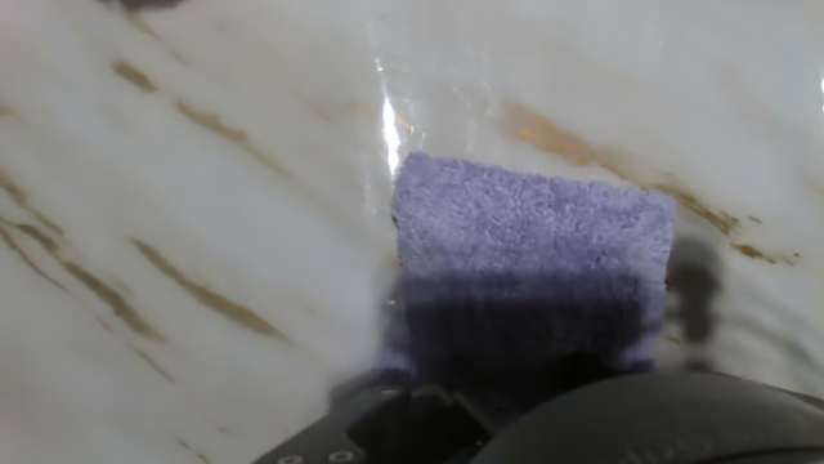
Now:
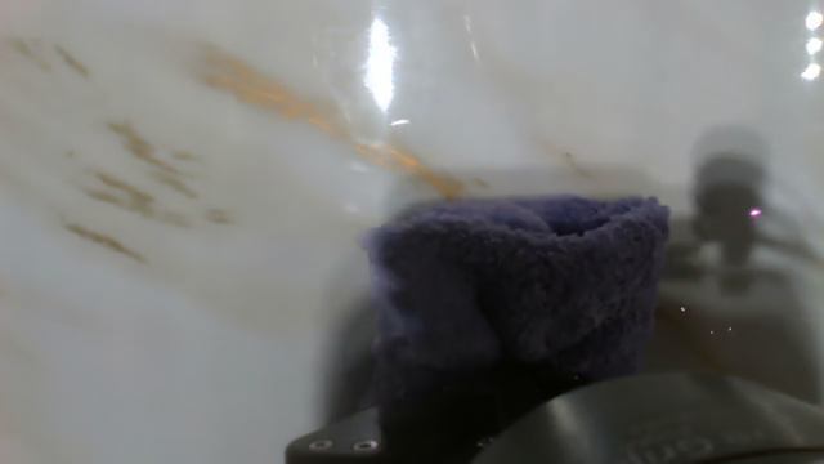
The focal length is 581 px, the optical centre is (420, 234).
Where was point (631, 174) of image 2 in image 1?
out of view
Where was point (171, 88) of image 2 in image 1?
[485, 143]
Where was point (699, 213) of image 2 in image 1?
out of view
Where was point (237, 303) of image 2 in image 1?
hidden
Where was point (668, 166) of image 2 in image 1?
out of view
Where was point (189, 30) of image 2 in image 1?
[502, 95]
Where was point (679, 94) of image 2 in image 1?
out of view
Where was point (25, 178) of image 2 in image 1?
[357, 222]
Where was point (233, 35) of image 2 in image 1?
[539, 98]
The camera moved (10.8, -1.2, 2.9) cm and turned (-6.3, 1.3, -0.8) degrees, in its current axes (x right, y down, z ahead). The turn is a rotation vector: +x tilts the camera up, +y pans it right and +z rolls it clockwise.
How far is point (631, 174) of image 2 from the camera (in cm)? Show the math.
Match in image 1: out of view, so can't triangulate
Depth ~ 21.1 cm
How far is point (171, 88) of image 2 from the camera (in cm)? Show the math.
Match in image 1: (485, 143)
Lens distortion: small
Without the rotation = (485, 143) rotated by (6.3, -1.3, 0.8) degrees = (475, 77)
Parallax in x = 475 - 171 = 304 px
Pixels from centre = 475 - 420 = 55 px
Depth = (focal length * move right - pixels from centre * move ahead) / parallax = (581 * 10.8 - 55 * 2.9) / 304 = (6274.8 - 159.5) / 304 = 6115.3 / 304 = 20.1 cm
